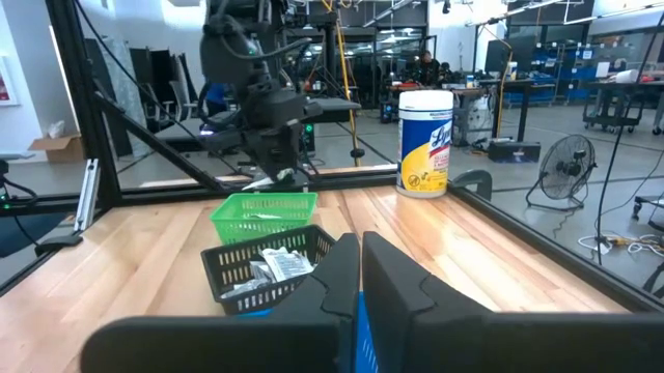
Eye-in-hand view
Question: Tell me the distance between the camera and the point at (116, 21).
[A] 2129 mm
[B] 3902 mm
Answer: B

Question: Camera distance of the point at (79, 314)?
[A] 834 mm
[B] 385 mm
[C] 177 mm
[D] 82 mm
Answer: B

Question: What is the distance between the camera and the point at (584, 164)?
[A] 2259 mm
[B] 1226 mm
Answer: A

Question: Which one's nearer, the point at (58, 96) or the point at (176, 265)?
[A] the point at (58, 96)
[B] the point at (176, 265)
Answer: B

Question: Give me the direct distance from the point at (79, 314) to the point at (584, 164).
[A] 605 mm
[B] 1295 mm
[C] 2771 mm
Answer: C

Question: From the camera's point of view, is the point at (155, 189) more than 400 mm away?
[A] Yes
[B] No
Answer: A

